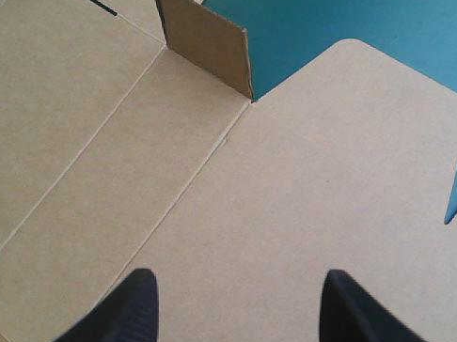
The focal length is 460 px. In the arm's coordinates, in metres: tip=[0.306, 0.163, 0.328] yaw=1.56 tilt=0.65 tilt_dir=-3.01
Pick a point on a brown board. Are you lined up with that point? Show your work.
Brown board: at (200, 35)
Going straight down, the gripper lands at: (265, 309)
Offset right in the image ≈ -0.049 m
Offset up in the image ≈ 0.208 m
Image right, in the arm's axes = (cos(yaw), sin(yaw)) = (cos(1.56), sin(1.56)) = (0.011, 1.000)
Image up, in the arm's axes = (-sin(yaw), cos(yaw)) = (-1.000, 0.011)
Move = offset right × image right + offset up × image up = -0.049 × (0.011, 1.000) + 0.208 × (-1.000, 0.011) = (-0.209, -0.047) m
Target = tip + move = (0.306, 0.163) + (-0.209, -0.047) = (0.097, 0.116) m
Length of the move = √((-0.209)² + (-0.047)²) = 0.214 m
Lined up (within 0.02 m)? 0.214 ≥ 0.02, so no
